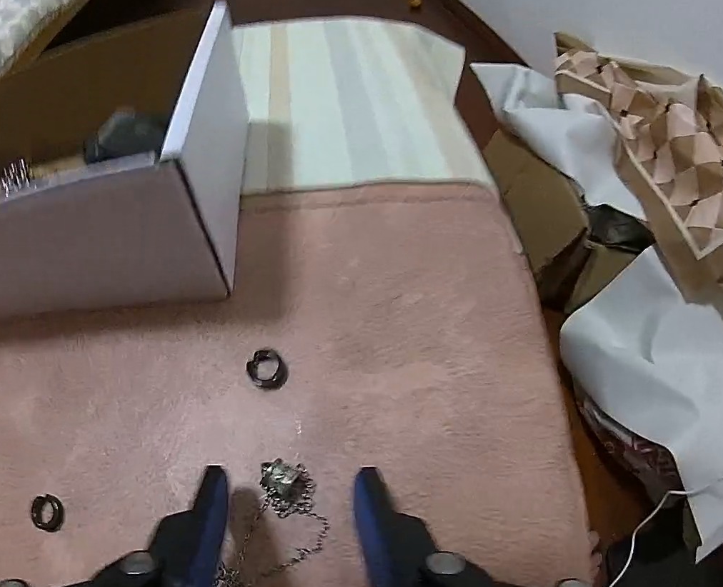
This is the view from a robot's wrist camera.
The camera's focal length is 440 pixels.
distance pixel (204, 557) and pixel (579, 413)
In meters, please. 0.640 meters
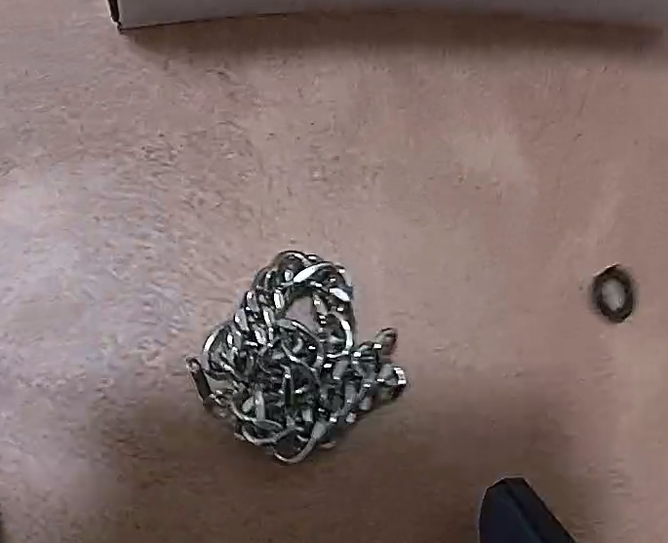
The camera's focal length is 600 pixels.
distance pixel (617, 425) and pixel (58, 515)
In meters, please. 0.120 meters
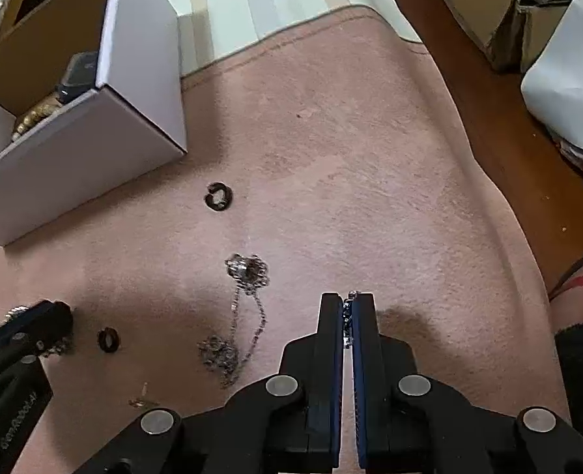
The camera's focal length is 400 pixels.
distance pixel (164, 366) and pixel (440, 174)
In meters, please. 0.156 meters
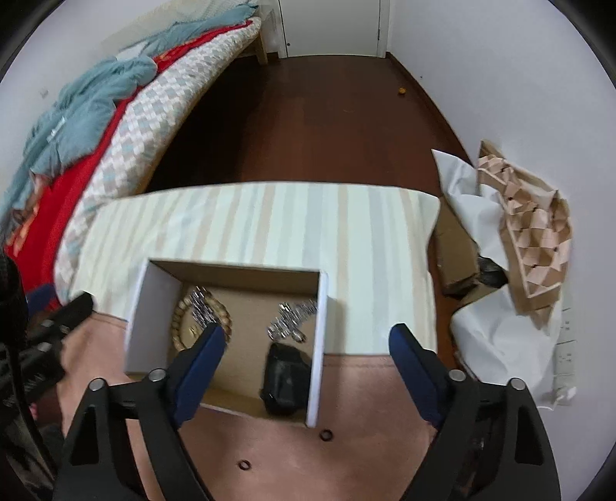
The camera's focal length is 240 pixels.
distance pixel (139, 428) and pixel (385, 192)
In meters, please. 0.456 meters
